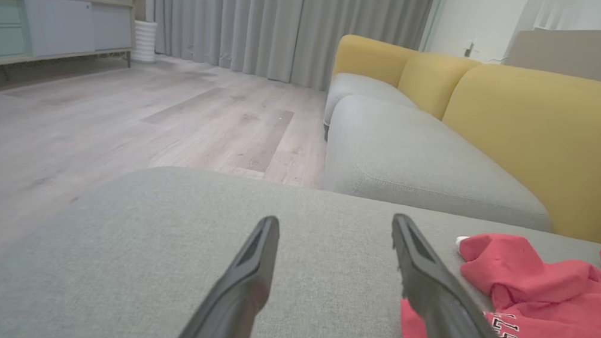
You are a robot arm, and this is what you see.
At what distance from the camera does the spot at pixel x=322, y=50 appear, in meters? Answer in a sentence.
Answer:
The z-distance from the camera to the spot at pixel x=322, y=50 is 3.636 meters.
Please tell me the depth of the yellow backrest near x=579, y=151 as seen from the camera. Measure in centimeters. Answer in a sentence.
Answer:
The yellow backrest near x=579, y=151 sits 69.2 centimeters from the camera.
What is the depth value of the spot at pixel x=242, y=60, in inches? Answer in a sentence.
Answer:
In camera coordinates, the spot at pixel x=242, y=60 has a depth of 147.5 inches.
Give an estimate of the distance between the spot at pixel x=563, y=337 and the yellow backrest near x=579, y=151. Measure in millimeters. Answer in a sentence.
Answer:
The spot at pixel x=563, y=337 and the yellow backrest near x=579, y=151 are 730 millimeters apart.
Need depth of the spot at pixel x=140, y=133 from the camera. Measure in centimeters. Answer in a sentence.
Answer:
The camera is separated from the spot at pixel x=140, y=133 by 151.6 centimeters.
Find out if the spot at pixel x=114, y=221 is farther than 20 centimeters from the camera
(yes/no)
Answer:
Yes
